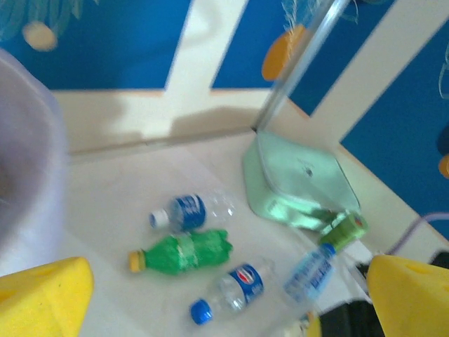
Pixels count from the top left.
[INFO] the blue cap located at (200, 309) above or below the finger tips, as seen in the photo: below
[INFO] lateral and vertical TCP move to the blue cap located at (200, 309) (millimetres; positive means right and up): [-37, -271]
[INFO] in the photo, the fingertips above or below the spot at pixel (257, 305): above
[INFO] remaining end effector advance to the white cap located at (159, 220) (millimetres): 301
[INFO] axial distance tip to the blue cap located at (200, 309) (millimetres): 190
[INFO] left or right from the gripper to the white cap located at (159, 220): left
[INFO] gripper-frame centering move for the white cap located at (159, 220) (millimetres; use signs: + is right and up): [-111, -202]
